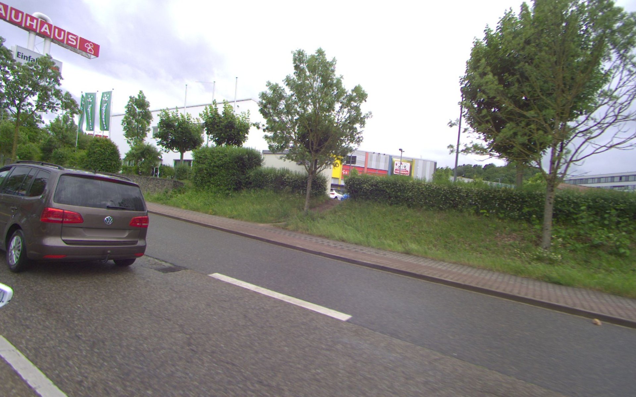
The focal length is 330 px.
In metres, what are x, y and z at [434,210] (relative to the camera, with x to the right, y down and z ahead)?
(5.18, 0.13, 14.76)

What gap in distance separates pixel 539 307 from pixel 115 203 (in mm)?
8289

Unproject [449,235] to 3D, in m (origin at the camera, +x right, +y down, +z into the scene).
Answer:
(5.18, 1.08, 13.00)

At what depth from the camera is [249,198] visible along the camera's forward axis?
19.1 metres

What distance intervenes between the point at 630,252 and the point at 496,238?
12.2ft

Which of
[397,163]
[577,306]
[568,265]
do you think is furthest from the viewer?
[397,163]

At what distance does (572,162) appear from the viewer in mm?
9563

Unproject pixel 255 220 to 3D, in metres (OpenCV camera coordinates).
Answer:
(-3.20, 0.62, 16.43)

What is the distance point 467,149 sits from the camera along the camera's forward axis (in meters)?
11.1

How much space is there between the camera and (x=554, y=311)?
652 centimetres

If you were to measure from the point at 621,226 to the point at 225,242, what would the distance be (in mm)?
13406

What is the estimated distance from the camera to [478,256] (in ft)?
34.4

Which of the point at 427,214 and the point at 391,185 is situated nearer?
the point at 427,214

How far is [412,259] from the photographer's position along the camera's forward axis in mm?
10400

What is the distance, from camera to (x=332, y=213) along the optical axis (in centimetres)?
1599

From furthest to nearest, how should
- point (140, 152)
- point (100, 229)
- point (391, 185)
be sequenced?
point (140, 152) > point (391, 185) > point (100, 229)

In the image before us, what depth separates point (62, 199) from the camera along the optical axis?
4365mm

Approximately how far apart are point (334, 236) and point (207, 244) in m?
5.21

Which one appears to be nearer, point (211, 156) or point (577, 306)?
point (577, 306)

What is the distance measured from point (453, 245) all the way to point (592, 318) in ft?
20.2

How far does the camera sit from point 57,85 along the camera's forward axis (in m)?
15.7

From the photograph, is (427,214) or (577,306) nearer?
(577,306)

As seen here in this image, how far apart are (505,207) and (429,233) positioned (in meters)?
3.29
